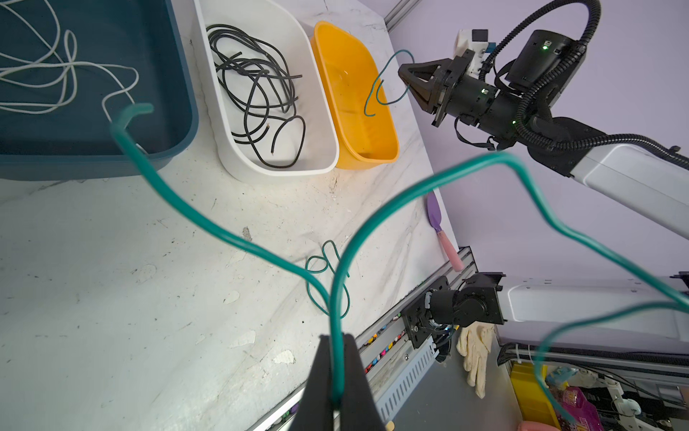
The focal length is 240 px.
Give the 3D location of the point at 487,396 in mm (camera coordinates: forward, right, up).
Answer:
(588, 363, -418)

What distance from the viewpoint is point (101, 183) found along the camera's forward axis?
8.83 inches

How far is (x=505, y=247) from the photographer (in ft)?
2.250

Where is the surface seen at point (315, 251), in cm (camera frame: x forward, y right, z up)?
(36.4, -3.5, -5.6)

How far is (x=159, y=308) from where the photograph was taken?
229 millimetres

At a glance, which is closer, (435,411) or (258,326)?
(258,326)

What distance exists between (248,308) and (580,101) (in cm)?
76.6

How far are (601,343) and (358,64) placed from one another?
0.827 meters

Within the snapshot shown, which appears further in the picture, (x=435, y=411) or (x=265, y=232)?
(x=435, y=411)

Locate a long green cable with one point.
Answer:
(208, 227)

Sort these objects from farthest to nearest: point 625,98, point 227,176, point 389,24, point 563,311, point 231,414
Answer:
point 389,24
point 625,98
point 563,311
point 227,176
point 231,414

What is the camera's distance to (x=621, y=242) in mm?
529

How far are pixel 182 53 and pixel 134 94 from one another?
71mm

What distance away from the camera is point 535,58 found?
1.031 ft

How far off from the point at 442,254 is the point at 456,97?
1.236 ft

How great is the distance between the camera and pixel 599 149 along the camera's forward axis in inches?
11.35

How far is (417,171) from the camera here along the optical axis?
0.648m

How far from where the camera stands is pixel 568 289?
13.52 inches
